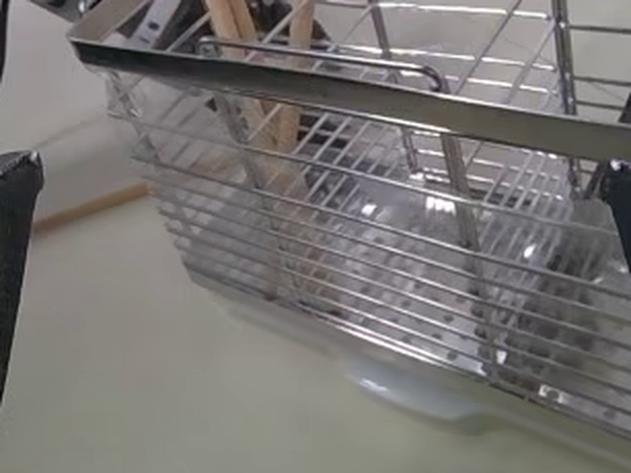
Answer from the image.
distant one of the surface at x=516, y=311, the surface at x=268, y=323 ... surface at x=268, y=323
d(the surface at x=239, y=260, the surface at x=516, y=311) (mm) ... 131
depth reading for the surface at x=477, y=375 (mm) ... 288
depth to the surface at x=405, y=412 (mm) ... 303
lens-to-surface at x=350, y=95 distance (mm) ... 200
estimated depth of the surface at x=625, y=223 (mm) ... 104
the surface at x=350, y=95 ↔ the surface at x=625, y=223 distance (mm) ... 105
